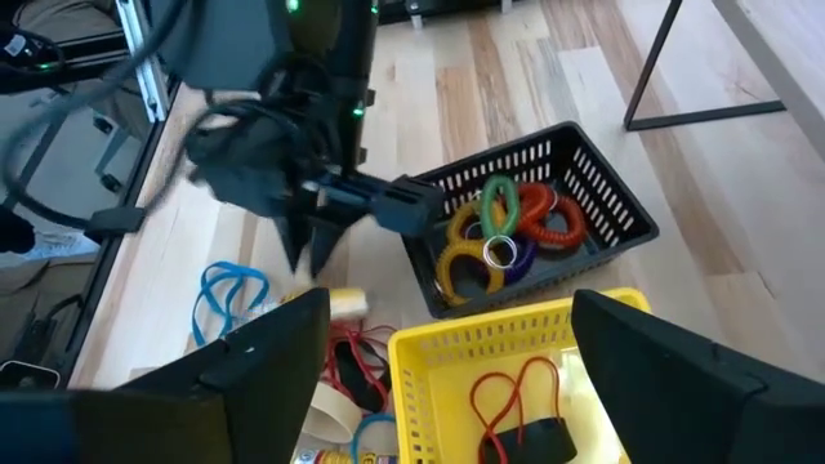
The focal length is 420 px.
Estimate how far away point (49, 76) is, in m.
0.566
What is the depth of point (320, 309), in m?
0.096
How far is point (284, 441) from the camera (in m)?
0.080
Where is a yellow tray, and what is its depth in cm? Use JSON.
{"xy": [447, 352], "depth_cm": 27.7}
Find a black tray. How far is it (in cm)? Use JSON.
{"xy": [554, 156], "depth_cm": 33.6}
